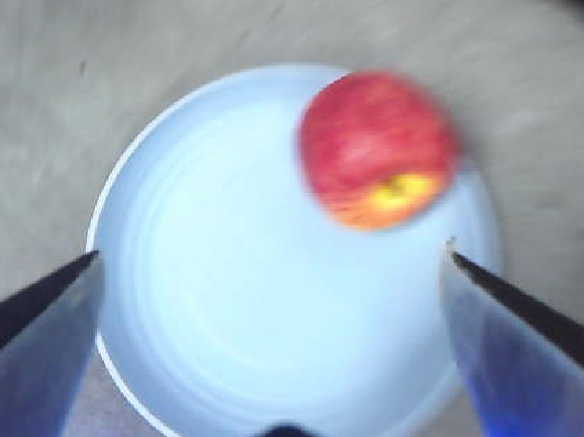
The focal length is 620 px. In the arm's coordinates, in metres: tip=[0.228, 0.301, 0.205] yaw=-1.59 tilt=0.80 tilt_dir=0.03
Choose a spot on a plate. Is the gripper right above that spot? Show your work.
Plate: pixel (225, 287)
Going straight down, the gripper lands at: (290, 358)
Gap right in the picture ≈ -0.034 m
Gap up in the picture ≈ 0.035 m
Picture right, in the arm's axes = (cos(yaw), sin(yaw)) = (cos(-1.59), sin(-1.59)) = (-0.019, -1.000)
Picture up, in the arm's axes = (-sin(yaw), cos(yaw)) = (1.000, -0.019)
Move = gap right × picture right + gap up × picture up = -0.034 × (-0.019, -1.000) + 0.035 × (1.000, -0.019) = (0.036, 0.033) m
New position = tip + move = (0.228, 0.301) + (0.036, 0.033) = (0.264, 0.334) m
Distance to move = √(0.036² + 0.033²) = 0.049 m
Lined up (within 0.02 m)? 0.049 ≥ 0.02, so no
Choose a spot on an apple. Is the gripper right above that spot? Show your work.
Apple: pixel (377, 149)
Going straight down, the gripper lands at: (290, 358)
Gap right in the picture ≈ 0.038 m
Gap up in the picture ≈ 0.075 m
Picture right, in the arm's axes = (cos(yaw), sin(yaw)) = (cos(-1.59), sin(-1.59)) = (-0.019, -1.000)
Picture up, in the arm's axes = (-sin(yaw), cos(yaw)) = (1.000, -0.019)
Move = gap right × picture right + gap up × picture up = 0.038 × (-0.019, -1.000) + 0.075 × (1.000, -0.019) = (0.074, -0.039) m
New position = tip + move = (0.228, 0.301) + (0.074, -0.039) = (0.302, 0.262) m
Distance to move = √(0.074² + (-0.039)²) = 0.084 m
Lined up (within 0.02 m)? 0.084 ≥ 0.02, so no
